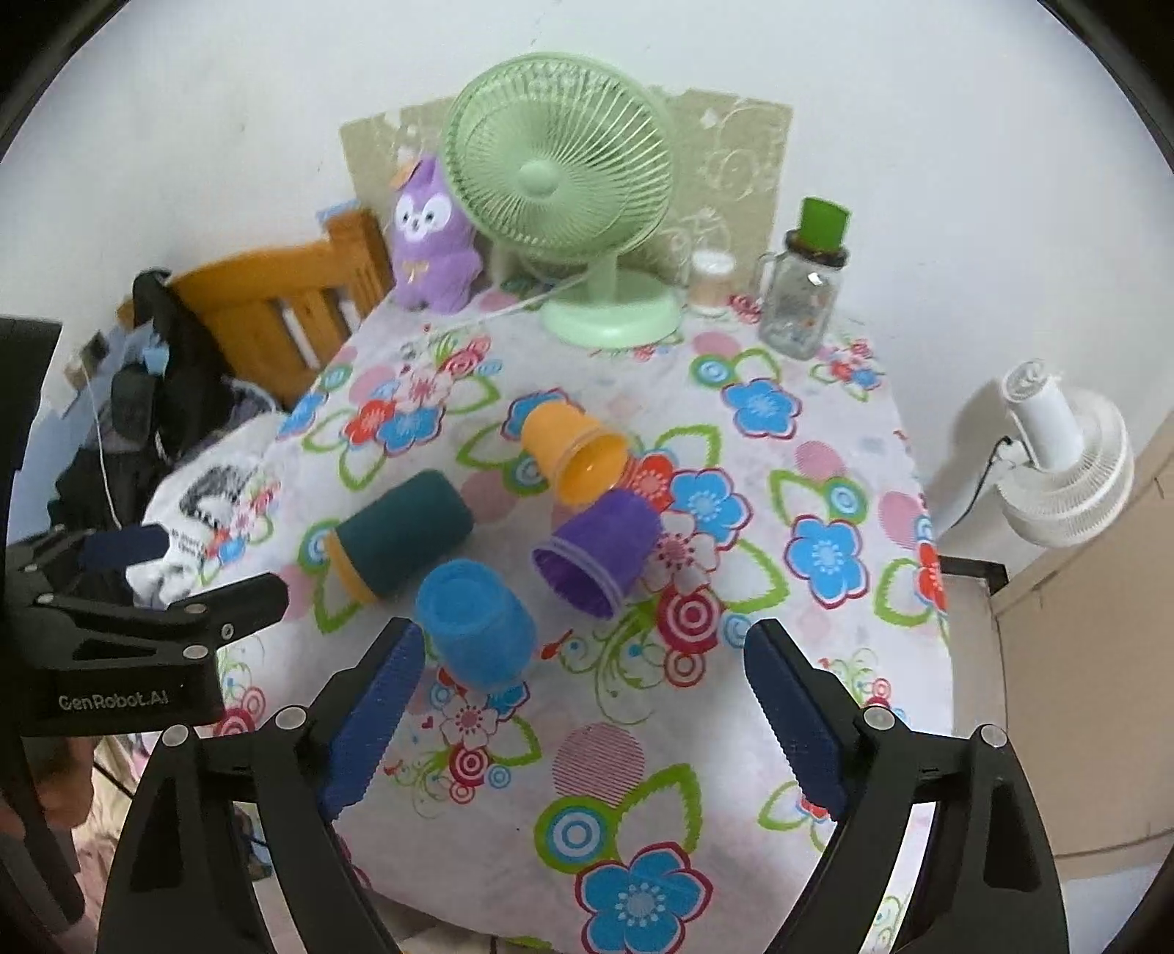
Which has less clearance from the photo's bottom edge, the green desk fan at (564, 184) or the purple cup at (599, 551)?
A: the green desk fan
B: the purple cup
B
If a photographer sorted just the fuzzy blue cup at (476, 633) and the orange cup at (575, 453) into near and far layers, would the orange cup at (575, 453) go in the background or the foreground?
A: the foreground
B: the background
B
